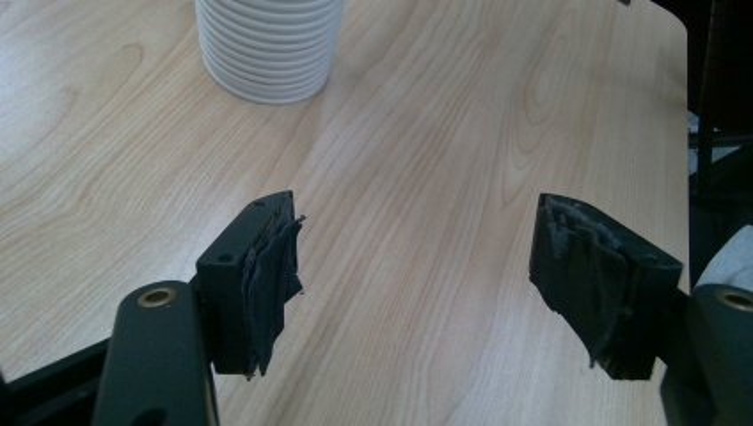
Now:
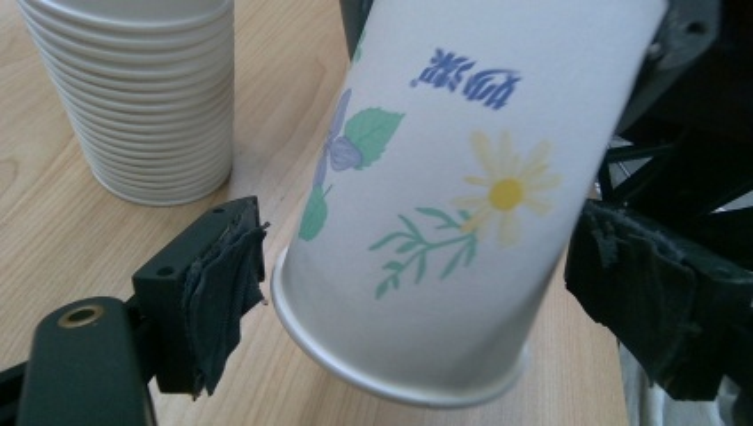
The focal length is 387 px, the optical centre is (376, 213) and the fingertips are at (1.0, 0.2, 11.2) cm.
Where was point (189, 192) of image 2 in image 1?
[289, 93]
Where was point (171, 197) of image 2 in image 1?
[273, 96]
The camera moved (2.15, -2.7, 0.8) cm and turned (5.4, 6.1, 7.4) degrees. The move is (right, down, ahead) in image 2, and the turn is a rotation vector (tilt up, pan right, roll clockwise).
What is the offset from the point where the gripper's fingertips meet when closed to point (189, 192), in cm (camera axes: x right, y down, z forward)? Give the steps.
Same point in image 1: (289, 93)
Lens distortion: small
With the camera's turn undone = (289, 93) rotated by (-5.4, -6.1, -7.4) degrees = (234, 144)
Parallax in y = 144 - 192 = -48 px
Pixels from centre = 144 - 213 = -69 px
Depth = (focal length × move down - pixels from centre × move ahead) / parallax = (387 × (-2.7) - (-69) × 0.8) / (-48) = (-1044.9 - (-55.2)) / (-48) = -989.7 / (-48) = 20.6 cm
Right of the camera = (x - centre x) × depth / focal length = (189 - 376) × 20.6 / 387 = -10.0 cm
Down from the camera = (y - centre y) × depth / focal length = (192 - 213) × 20.6 / 387 = -1.1 cm
Offset = (right, down, depth) - fingertips = (-10.0, -1.1, 20.6) - (1.0, 0.2, 11.2) = (-11.0, -1.3, 9.4) cm
Would the fingertips close on that exact spot? no
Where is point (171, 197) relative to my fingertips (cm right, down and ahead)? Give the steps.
Same point in image 1: (273, 96)
Lens distortion: small
With the camera's turn undone = (273, 96) rotated by (-5.4, -6.1, -7.4) degrees = (218, 148)
Parallax in y = 148 - 197 = -49 px
Pixels from centre = 148 - 213 = -65 px
Depth = (focal length × move down - pixels from centre × move ahead) / parallax = (387 × (-2.7) - (-65) × 0.8) / (-49) = (-1044.9 - (-52)) / (-49) = -992.9 / (-49) = 20.3 cm
Right of the camera = (x - centre x) × depth / focal length = (171 - 376) × 20.3 / 387 = -10.8 cm
Down from the camera = (y - centre y) × depth / focal length = (197 - 213) × 20.3 / 387 = -0.8 cm
Offset = (right, down, depth) - fingertips = (-10.8, -0.8, 20.3) - (1.0, 0.2, 11.2) = (-11.8, -1.0, 9.1) cm
Would the fingertips close on that exact spot? no
